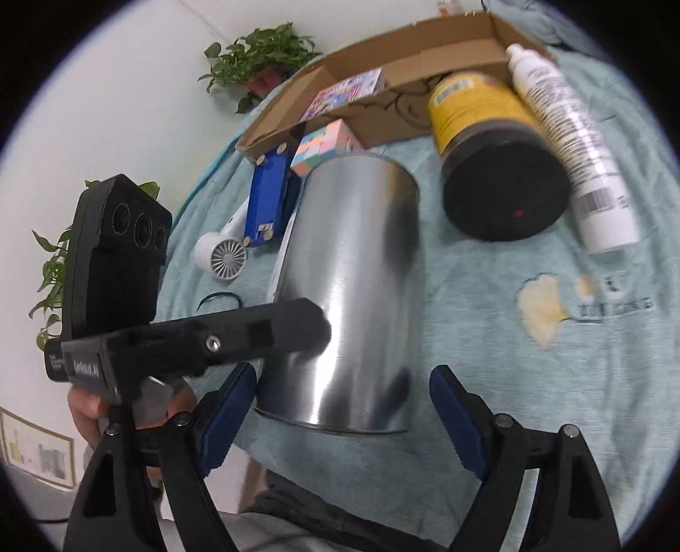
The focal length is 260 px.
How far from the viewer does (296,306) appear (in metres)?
0.09

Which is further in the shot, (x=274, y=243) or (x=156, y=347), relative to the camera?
(x=274, y=243)

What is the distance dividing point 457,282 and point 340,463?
13.0cm

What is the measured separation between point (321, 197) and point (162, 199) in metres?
0.81

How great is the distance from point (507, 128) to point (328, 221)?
96mm

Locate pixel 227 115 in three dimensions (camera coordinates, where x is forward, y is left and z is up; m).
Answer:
(0.759, 0.443, 0.681)

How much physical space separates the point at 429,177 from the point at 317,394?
0.18 meters

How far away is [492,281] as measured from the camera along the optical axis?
0.13 m

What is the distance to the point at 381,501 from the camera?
0.11m

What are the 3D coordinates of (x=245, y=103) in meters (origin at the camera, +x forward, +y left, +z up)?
(0.795, 0.394, 0.764)

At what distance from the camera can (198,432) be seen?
60 mm

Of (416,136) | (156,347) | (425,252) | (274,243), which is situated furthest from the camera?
(274,243)

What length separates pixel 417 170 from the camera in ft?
0.65

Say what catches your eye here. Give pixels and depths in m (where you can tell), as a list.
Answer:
- colourful packet (349, 91): 0.278 m
- black lid (493, 156): 0.085 m
- small white fan (221, 251): 0.260 m
- pastel puzzle cube (327, 144): 0.203 m
- white bottle (570, 148)
- blue curved toy (267, 199): 0.251 m

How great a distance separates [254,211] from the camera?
10.33 inches

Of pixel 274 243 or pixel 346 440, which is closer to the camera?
pixel 346 440

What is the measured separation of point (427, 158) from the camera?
199mm

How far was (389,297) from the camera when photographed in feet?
0.36
